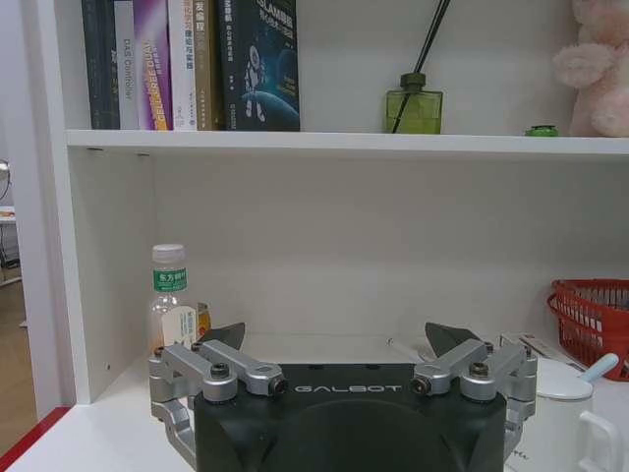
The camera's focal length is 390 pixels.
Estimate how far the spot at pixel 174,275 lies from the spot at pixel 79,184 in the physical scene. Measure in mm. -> About 153mm, straight-line.
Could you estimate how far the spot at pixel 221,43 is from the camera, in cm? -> 45.6cm.
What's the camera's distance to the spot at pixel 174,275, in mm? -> The depth is 481mm.
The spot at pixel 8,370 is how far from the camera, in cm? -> Estimated at 197.9cm.
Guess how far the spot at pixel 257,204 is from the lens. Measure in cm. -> Looks like 66.6cm.
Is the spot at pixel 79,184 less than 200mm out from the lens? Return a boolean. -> False
